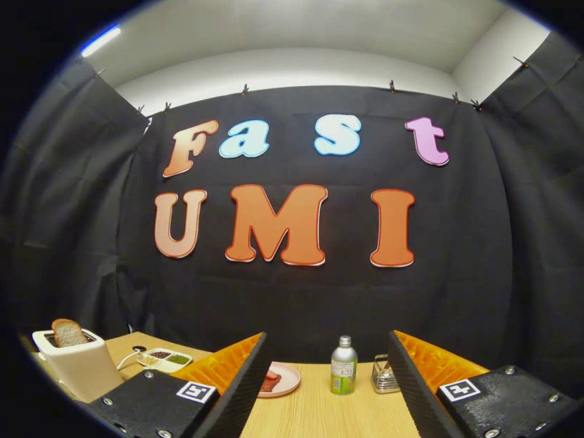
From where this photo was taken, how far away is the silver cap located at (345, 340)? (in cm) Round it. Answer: 45cm
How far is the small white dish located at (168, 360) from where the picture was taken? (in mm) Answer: 529mm
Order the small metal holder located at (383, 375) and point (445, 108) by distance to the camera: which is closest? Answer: the small metal holder located at (383, 375)
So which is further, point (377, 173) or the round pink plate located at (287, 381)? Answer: point (377, 173)
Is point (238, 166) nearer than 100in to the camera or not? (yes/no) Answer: yes
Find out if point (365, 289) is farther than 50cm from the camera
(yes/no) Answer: yes
